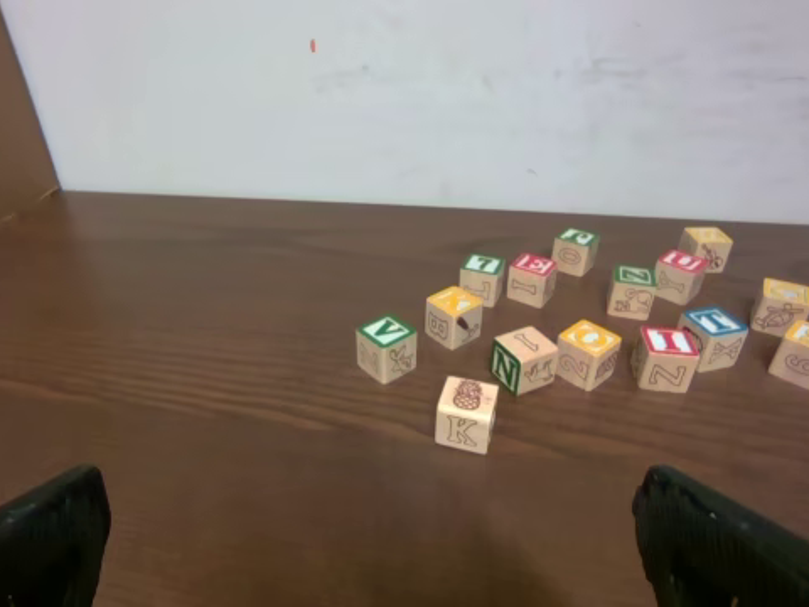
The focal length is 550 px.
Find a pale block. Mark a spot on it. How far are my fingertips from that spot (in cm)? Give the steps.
Where the fingertips would meet: pixel (360, 497), depth ≈ 9.5 cm
Pale block: pixel (467, 412), depth ≈ 30.0 cm
Ahead = object depth − fingertip depth = 30.0 − 9.5 = 20.5 cm
Right of the fingertips ≈ 5.7 cm
Down from the fingertips ≈ 2.6 cm
Total distance = √(ahead² + right² + down²) = √(20.5² + 5.7² + 2.6²) = 21.4 cm
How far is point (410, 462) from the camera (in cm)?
30.9
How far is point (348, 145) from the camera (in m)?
0.603
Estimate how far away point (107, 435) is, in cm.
33.4
